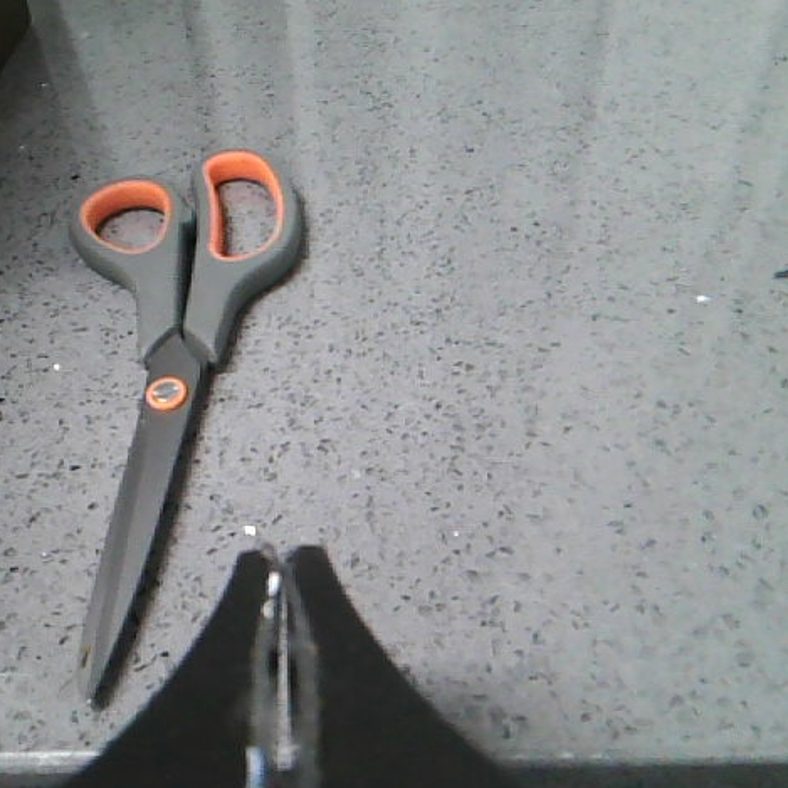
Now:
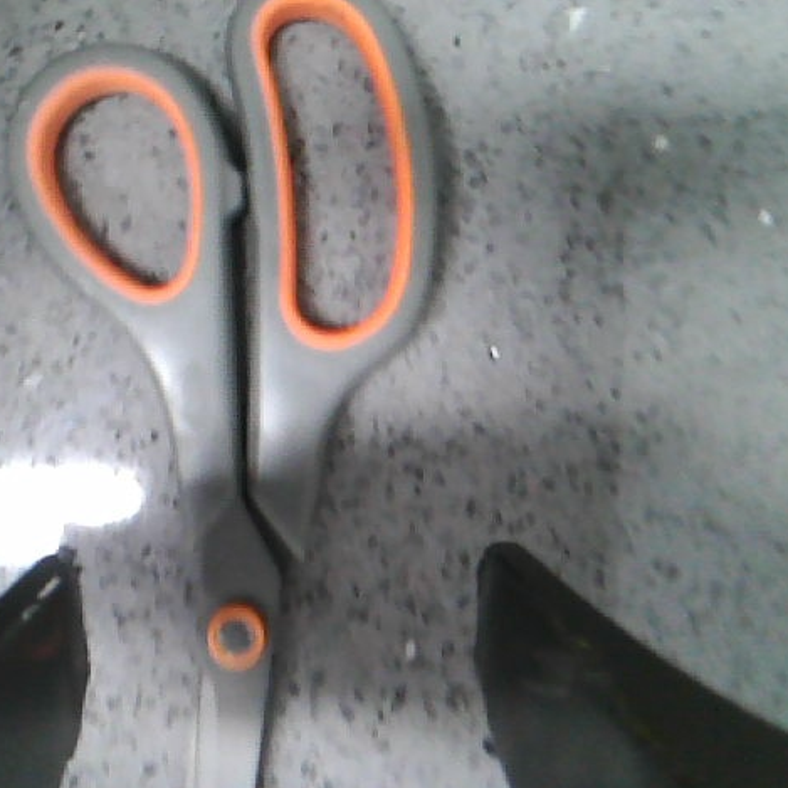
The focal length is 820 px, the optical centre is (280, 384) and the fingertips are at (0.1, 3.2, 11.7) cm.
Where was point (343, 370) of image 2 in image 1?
[244, 268]
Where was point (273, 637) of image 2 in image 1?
[191, 397]
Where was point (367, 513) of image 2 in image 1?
[263, 356]
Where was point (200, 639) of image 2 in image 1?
[142, 401]
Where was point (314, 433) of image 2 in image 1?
[225, 297]
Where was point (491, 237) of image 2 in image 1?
[336, 240]
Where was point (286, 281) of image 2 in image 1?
[213, 241]
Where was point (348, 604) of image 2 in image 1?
[249, 401]
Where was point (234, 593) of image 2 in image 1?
[167, 373]
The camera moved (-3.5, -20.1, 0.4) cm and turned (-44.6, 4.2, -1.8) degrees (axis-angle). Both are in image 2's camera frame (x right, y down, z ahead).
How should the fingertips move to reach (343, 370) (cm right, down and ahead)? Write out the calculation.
Same point in image 1: (244, 268)
Lens distortion: small
Without the rotation = (244, 268) rotated by (44.6, -4.2, 1.8) degrees = (158, -701)
Parallax in y = -701 - 370 = -1071 px
Pixels from centre = -701 - 384 = -1085 px
Depth = (focal length * move down - pixels from centre * move ahead) / parallax = (820 * (-20.1) - (-1085) * 0.4) / (-1071) = (-16482 - (-434)) / (-1071) = -16048 / (-1071) = 15.0 cm
Right of the camera = (x - centre x) * depth / focal length = (343 - 280) * 15.0 / 820 = 1.2 cm
Down from the camera = (y - centre y) * depth / focal length = (370 - 384) * 15.0 / 820 = -0.3 cm
Offset = (right, down, depth) - fingertips = (1.2, -0.3, 15.0) - (0.1, 3.2, 11.7) = (1.1, -3.5, 3.3) cm
Would the fingertips close on that exact spot? no
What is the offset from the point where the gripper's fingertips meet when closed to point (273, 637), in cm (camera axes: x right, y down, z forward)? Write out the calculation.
Same point in image 1: (191, 397)
Lens distortion: small
Without the rotation = (191, 397) rotated by (44.6, -4.2, 1.8) degrees = (92, -412)
Parallax in y = -412 - 637 = -1049 px
Pixels from centre = -412 - 384 = -796 px
Depth = (focal length * move down - pixels from centre * move ahead) / parallax = (820 * (-20.1) - (-796) * 0.4) / (-1049) = (-16482 - (-318.4)) / (-1049) = -16163.6 / (-1049) = 15.4 cm
Right of the camera = (x - centre x) * depth / focal length = (273 - 280) * 15.4 / 820 = -0.1 cm
Down from the camera = (y - centre y) * depth / focal length = (637 - 384) * 15.4 / 820 = 4.8 cm
Offset = (right, down, depth) - fingertips = (-0.1, 4.8, 15.4) - (0.1, 3.2, 11.7) = (-0.2, 1.6, 3.7) cm
Would the fingertips close on that exact spot? no
